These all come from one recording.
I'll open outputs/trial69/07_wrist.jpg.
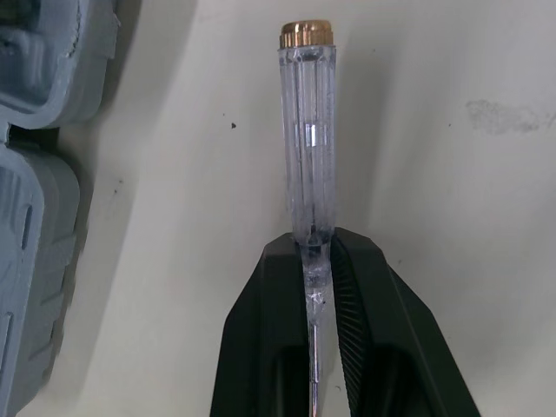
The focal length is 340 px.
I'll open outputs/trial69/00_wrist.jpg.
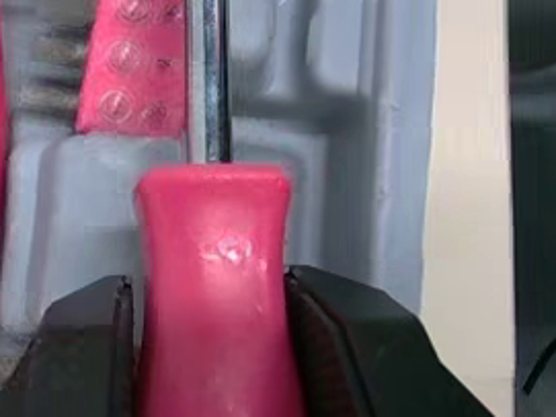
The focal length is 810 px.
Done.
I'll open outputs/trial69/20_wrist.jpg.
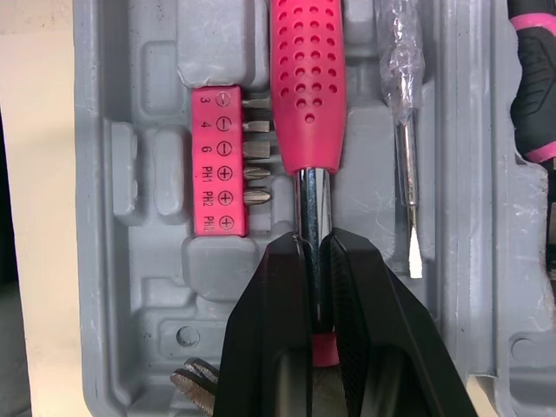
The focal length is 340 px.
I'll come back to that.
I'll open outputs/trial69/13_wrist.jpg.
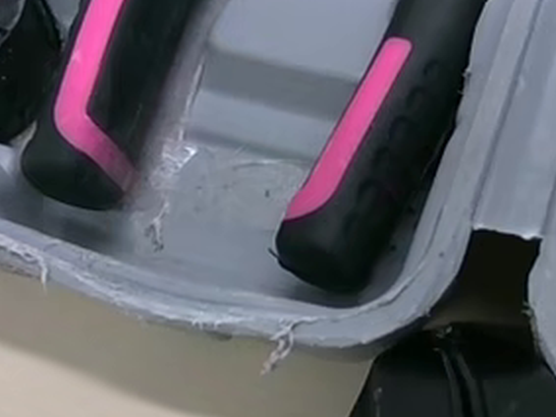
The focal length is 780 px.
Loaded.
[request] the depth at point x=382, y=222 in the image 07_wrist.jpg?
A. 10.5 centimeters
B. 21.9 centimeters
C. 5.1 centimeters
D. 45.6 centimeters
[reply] A.
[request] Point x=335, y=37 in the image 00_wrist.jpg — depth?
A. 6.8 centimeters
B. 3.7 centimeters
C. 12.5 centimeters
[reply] C.
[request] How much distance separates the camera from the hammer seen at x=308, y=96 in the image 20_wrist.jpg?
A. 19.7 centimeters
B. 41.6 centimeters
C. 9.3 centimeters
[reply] C.
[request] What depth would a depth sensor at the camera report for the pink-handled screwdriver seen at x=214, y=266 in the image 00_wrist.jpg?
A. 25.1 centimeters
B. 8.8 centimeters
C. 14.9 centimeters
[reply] B.
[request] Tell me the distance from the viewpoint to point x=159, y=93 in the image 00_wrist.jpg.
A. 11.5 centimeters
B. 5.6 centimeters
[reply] A.
